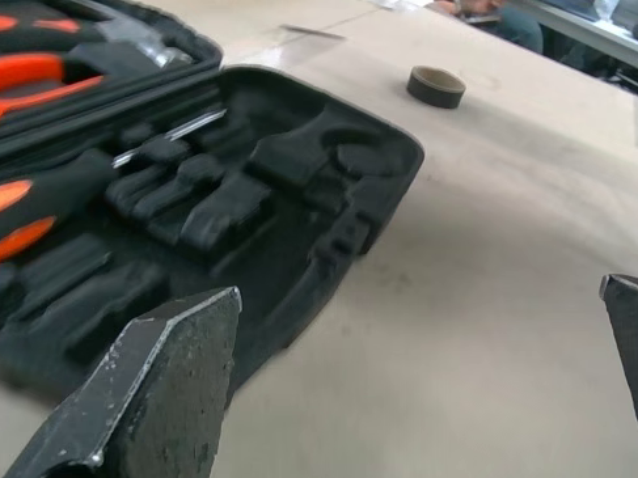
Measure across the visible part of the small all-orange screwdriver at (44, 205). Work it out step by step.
Actual size ≈ 2.3 cm
Edge pixels: (33, 174), (52, 228)
Size in the image = √((52 - 33)² + (228 - 174)²) = 57 px
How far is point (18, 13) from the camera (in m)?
0.297
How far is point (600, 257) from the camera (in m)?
0.334
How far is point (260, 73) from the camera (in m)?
0.331
